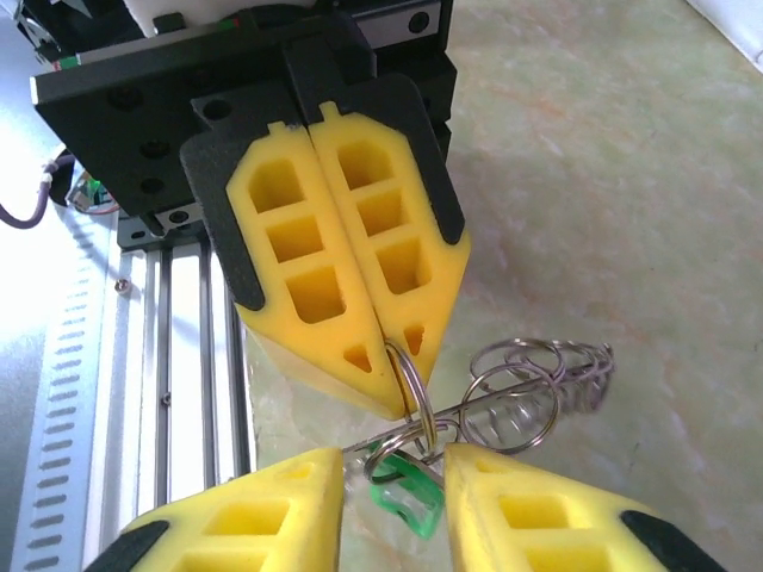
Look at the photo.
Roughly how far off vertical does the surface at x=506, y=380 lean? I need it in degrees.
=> 64 deg
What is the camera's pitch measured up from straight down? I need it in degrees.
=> 28 deg
